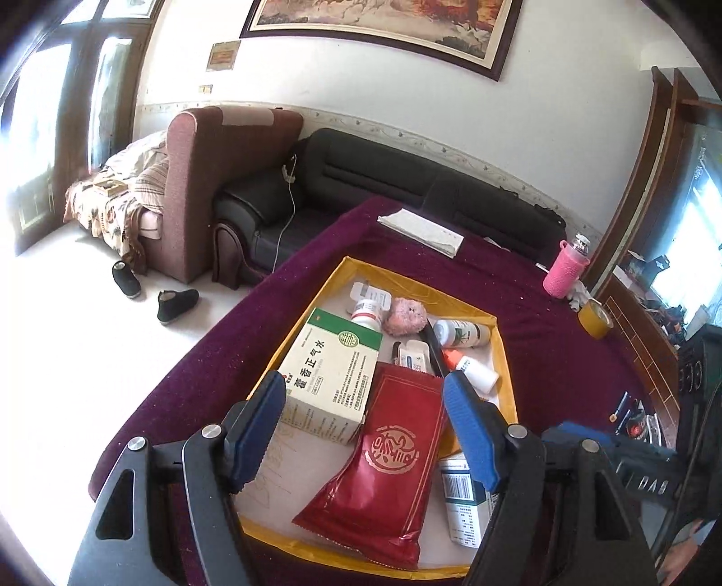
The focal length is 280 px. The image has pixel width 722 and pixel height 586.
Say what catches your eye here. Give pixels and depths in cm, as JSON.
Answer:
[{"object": "yellow-rimmed tray", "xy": [501, 363], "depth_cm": 28.5}, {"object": "green-and-white medicine box", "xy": [332, 379], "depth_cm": 19.7}, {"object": "red foil pouch", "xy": [384, 464], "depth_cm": 16.4}, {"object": "orange cap", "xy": [453, 358], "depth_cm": 29.5}]

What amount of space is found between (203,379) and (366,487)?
15.6 centimetres

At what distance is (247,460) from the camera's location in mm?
68

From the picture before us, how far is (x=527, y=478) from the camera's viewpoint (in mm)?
52

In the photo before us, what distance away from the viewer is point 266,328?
266 mm

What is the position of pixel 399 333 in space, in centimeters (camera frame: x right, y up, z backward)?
(4.2, -3.2, -30.6)

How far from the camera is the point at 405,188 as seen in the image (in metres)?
1.447

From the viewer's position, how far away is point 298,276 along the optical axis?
345mm

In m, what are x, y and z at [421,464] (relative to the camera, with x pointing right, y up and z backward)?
(0.041, -0.111, -0.165)

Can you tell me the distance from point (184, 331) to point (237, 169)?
2.705ft

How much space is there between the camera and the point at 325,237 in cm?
45.7

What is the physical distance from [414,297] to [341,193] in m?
1.257

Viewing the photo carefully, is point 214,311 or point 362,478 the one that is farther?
point 214,311

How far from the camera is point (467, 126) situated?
136.3 centimetres

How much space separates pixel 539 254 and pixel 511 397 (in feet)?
5.152

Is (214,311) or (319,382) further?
(214,311)

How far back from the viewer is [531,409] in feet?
0.930

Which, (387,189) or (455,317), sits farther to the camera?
(387,189)
